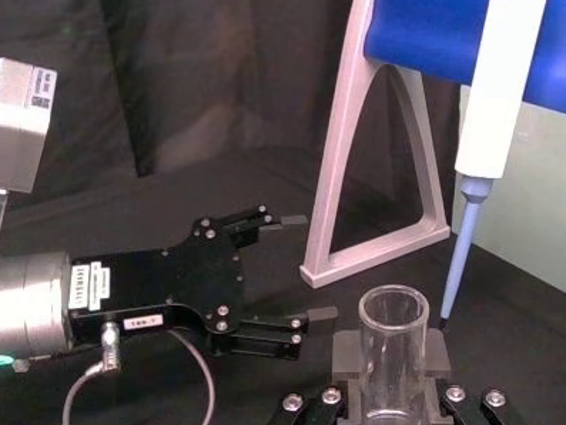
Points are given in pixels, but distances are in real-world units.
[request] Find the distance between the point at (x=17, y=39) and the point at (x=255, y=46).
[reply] About 29.3 cm
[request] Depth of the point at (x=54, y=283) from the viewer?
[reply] About 32.0 cm
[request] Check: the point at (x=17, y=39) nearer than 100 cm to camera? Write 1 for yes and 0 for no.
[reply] 1
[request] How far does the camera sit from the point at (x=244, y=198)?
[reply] About 70.5 cm
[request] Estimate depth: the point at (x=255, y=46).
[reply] About 77.8 cm
